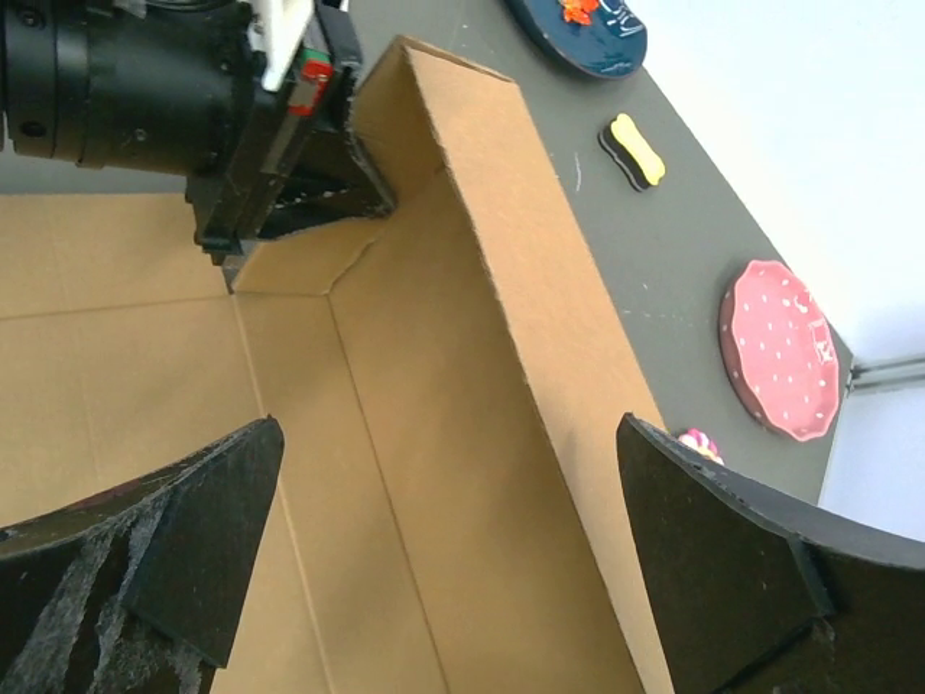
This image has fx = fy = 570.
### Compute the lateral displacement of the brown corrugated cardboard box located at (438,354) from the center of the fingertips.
Left: 0.8 centimeters.

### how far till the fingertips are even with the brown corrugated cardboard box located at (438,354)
10.4 centimeters.

